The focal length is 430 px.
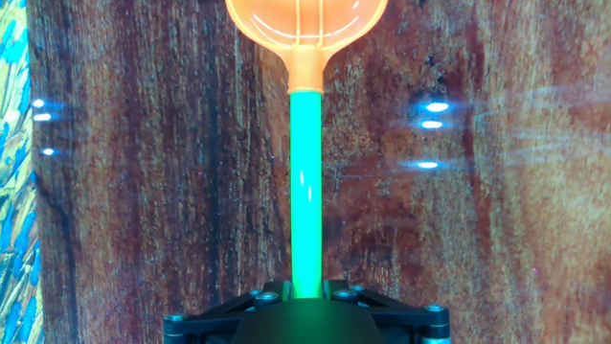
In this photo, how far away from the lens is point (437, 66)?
38.4 centimetres

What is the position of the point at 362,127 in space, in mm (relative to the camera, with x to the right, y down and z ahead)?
(51, -40, 389)

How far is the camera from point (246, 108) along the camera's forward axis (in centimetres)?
38.3

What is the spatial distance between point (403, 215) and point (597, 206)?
0.595 ft

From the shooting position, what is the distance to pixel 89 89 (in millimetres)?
379

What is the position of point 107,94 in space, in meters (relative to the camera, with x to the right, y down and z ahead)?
(-0.172, -0.067, 0.379)

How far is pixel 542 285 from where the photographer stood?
0.410m

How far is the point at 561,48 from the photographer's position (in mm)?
385

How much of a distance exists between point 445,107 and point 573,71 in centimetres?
11.9

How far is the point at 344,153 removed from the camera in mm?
390

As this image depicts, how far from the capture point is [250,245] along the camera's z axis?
0.397 m

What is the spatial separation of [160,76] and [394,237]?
254 millimetres

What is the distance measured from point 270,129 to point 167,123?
91mm

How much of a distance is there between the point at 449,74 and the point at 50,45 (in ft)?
1.137

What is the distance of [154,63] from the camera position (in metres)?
0.377

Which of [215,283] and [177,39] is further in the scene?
[215,283]

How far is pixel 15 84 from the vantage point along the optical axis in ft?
1.233

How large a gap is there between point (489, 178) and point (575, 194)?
83 millimetres

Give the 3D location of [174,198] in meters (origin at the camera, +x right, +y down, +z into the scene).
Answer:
(-0.118, 0.024, 0.390)
